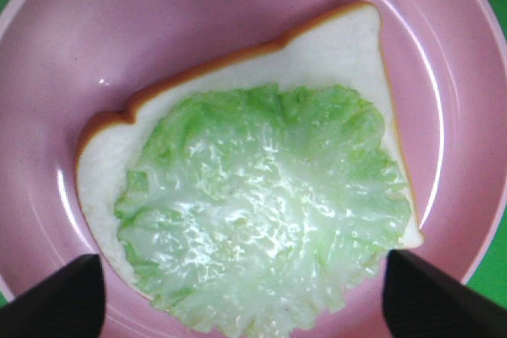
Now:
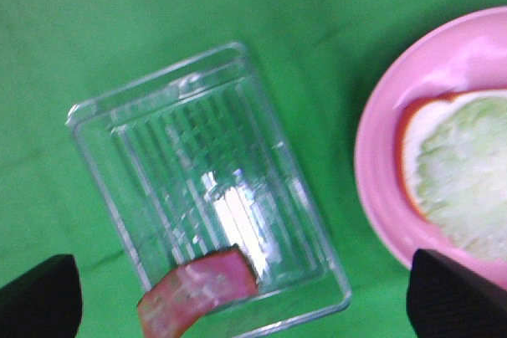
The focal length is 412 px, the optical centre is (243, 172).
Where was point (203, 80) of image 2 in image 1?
out of view
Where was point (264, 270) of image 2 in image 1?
out of view
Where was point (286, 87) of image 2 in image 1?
out of view
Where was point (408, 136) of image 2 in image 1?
[84, 203]
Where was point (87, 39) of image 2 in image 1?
out of view
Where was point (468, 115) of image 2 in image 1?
[170, 139]
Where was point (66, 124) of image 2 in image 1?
out of view
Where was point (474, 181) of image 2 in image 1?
[222, 239]
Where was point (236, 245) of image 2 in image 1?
out of view
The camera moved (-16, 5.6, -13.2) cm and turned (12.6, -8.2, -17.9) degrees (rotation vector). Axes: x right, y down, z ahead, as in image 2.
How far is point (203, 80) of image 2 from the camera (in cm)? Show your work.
Same point in image 1: out of view, so can't triangulate
Estimated depth ≈ 32.0 cm
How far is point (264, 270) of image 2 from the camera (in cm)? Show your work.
Same point in image 1: out of view, so can't triangulate
Estimated depth ≈ 33.1 cm
